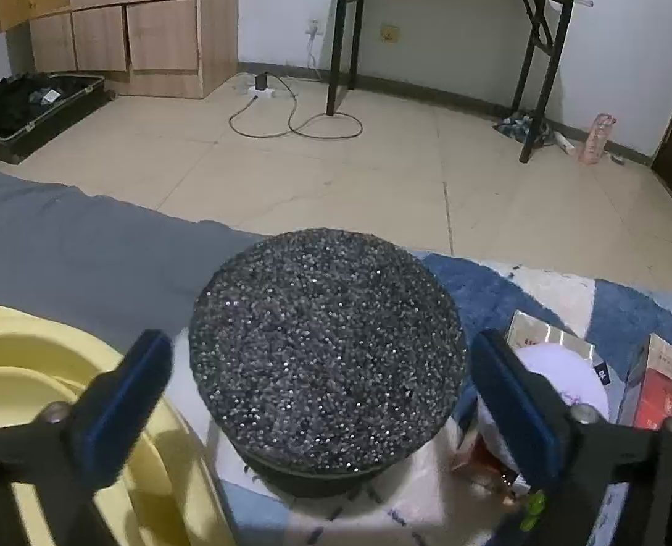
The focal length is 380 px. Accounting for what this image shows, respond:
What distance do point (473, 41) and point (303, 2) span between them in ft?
2.76

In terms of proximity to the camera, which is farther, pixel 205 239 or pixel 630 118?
pixel 630 118

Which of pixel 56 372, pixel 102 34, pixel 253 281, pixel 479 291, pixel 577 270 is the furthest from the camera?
pixel 102 34

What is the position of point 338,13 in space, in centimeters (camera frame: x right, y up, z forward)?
(1.9, 94.6, 116.2)

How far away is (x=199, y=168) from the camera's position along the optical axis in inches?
44.50

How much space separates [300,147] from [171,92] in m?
0.74

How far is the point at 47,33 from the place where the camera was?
3.951 ft

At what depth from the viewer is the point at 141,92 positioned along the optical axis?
1459 millimetres

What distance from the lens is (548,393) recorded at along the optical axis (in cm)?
7.6

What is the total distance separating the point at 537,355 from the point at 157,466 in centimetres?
16.3

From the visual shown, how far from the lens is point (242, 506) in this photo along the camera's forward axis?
14.1 centimetres

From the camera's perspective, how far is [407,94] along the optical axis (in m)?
1.72

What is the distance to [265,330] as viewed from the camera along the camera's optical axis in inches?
3.95

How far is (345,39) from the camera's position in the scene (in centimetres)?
156.8

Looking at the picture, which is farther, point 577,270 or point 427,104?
point 427,104

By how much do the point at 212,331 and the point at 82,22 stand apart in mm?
1942

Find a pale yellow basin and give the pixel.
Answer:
(15,365)

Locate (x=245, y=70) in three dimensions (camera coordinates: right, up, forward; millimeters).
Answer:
(-470, 1050, 1751)
